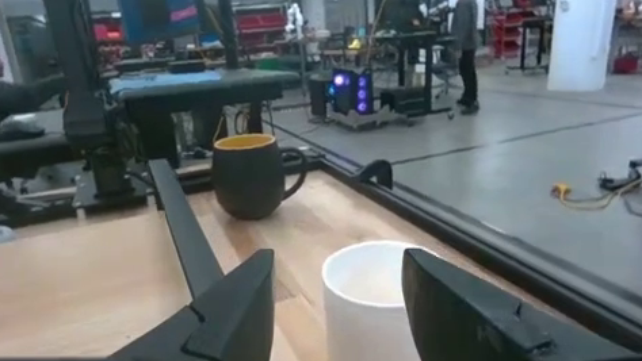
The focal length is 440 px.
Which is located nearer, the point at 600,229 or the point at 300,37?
the point at 600,229

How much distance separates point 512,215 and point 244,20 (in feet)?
12.60

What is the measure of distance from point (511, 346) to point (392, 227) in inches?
20.79

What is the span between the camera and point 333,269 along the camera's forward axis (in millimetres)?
316

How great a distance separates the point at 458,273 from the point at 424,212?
0.52 m

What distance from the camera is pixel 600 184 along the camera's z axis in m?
3.05

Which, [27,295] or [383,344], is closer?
[383,344]

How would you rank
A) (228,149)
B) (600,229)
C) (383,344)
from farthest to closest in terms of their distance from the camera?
1. (600,229)
2. (228,149)
3. (383,344)

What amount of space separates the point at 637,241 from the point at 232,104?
2.27 metres

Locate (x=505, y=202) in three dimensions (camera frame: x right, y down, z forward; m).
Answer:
(1.197, 0.142, 2.912)

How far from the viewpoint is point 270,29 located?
17.328 ft

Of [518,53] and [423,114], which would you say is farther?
[518,53]

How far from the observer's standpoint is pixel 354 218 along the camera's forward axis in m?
0.62

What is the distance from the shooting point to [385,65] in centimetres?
507.3

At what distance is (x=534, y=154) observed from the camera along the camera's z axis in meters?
3.72

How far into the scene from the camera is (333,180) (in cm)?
76.9

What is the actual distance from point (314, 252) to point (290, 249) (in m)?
0.03

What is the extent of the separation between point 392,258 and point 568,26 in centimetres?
579.6

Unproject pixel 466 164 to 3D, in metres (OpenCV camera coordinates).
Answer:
(1.165, -0.129, 3.598)

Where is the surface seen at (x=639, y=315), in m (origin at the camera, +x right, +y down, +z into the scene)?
(0.256, 0.109, 0.362)

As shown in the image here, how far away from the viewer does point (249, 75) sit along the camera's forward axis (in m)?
1.40

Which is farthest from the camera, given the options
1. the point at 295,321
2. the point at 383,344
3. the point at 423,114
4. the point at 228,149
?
the point at 423,114

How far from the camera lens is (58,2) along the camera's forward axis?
572mm
